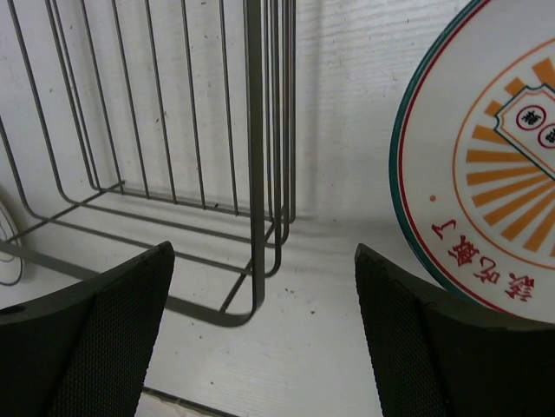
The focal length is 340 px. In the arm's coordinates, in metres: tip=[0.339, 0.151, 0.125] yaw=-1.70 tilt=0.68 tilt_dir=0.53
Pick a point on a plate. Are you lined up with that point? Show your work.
Plate: pixel (473, 149)
Going straight down, the gripper lands at: (338, 188)
Error right in the image ≈ 0.078 m
Error up in the image ≈ 0.036 m
Image right, in the arm's axes = (cos(yaw), sin(yaw)) = (cos(-1.70), sin(-1.70)) = (-0.129, -0.992)
Image up, in the arm's axes = (-sin(yaw), cos(yaw)) = (0.992, -0.129)
Move = error right * image right + error up * image up = 0.078 * (-0.129, -0.992) + 0.036 * (0.992, -0.129) = (0.026, -0.082) m
New position = tip + move = (0.339, 0.151) + (0.026, -0.082) = (0.365, 0.069) m
Distance to move = sqrt(0.026^2 + (-0.082)^2) = 0.086 m
Lined up (within 0.02 m)? 0.086 >= 0.02, so no
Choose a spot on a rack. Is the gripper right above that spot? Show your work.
Rack: pixel (135, 171)
Going straight down, the gripper lands at: (338, 188)
Error right in the image ≈ -0.197 m
Error up in the image ≈ -0.011 m (measured parallel to the ground, though from here the point appears above the landing spot)
Image right, in the arm's axes = (cos(yaw), sin(yaw)) = (cos(-1.70), sin(-1.70)) = (-0.129, -0.992)
Image up, in the arm's axes = (-sin(yaw), cos(yaw)) = (0.992, -0.129)
Move = error right * image right + error up * image up = -0.197 * (-0.129, -0.992) + (-0.011) * (0.992, -0.129) = (0.015, 0.197) m
New position = tip + move = (0.339, 0.151) + (0.015, 0.197) = (0.354, 0.348) m
Distance to move = sqrt(0.015^2 + 0.197^2) = 0.198 m
Lined up (within 0.02 m)? 0.198 >= 0.02, so no
